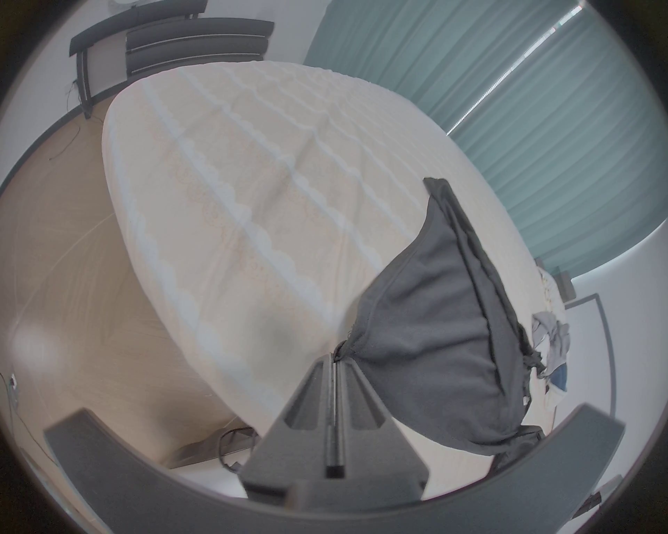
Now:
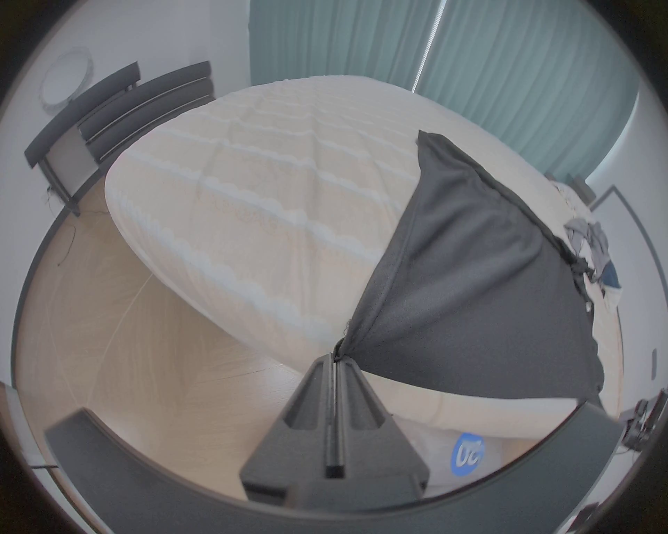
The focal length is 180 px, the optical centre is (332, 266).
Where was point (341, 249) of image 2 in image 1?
[269, 265]
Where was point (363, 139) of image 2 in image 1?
[364, 157]
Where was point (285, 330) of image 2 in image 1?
[181, 325]
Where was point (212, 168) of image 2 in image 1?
[196, 130]
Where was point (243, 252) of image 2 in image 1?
[174, 231]
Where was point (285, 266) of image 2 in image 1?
[204, 261]
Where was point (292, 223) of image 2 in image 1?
[234, 218]
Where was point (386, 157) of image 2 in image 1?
[377, 184]
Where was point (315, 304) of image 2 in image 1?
[216, 313]
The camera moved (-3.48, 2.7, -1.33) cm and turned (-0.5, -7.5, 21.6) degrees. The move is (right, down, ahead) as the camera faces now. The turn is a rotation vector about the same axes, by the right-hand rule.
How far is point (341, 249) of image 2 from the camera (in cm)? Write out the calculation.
Same point in image 1: (269, 265)
Lens distortion: small
Corrected for the turn = (269, 265) rotated by (0.5, 7.5, -21.6) degrees = (298, 282)
Parallax in x = 298 - 341 = -43 px
Pixels from centre = 298 - 332 = -34 px
Depth = (focal length * move right - pixels from centre * move ahead) / parallax = (180 * (-3.48) - (-34) * (-1.33)) / (-43) = (-626.4 - 45.22) / (-43) = -671.62 / (-43) = 15.6 cm
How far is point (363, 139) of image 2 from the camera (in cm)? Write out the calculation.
Same point in image 1: (364, 157)
Lens distortion: too large to triangulate
Depth ~ 25.1 cm
